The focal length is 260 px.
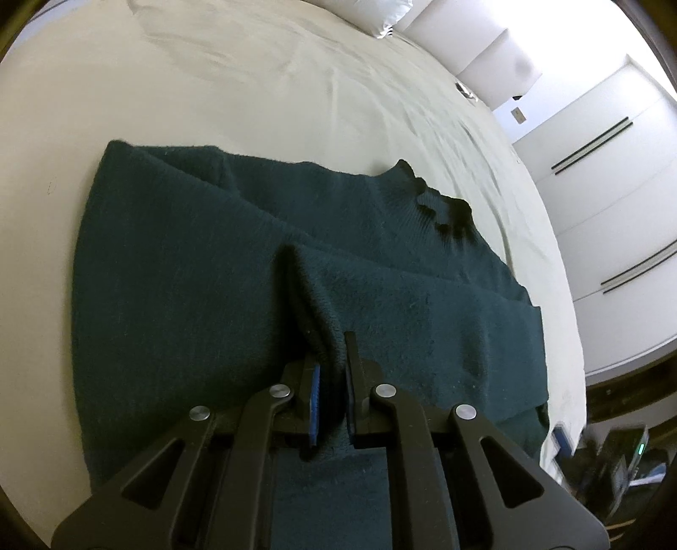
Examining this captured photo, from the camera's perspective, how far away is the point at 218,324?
0.315 feet

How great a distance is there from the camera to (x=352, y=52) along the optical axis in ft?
1.100

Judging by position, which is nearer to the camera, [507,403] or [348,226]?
[348,226]

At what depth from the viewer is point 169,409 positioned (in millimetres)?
74

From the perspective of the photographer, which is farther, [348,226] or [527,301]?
[527,301]

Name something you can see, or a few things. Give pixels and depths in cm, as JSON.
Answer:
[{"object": "cream bed sheet", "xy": [254, 84], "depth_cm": 17.2}]

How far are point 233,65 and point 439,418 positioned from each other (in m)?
0.282

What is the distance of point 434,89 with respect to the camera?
53.5 cm

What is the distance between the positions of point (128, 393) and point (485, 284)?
28.8cm

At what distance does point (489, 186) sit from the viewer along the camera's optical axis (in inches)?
15.86

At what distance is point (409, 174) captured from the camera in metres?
0.217

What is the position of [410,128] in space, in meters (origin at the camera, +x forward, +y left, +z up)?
(0.295, -0.102, 0.191)

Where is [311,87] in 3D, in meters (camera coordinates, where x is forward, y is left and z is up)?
(0.211, 0.021, 0.184)

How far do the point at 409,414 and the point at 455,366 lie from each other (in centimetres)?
12.0

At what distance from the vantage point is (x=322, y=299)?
0.114 m

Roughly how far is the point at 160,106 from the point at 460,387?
28.2cm

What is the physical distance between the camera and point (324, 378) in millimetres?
96

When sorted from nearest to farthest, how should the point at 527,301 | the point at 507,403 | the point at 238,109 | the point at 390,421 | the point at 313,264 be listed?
1. the point at 390,421
2. the point at 313,264
3. the point at 238,109
4. the point at 507,403
5. the point at 527,301
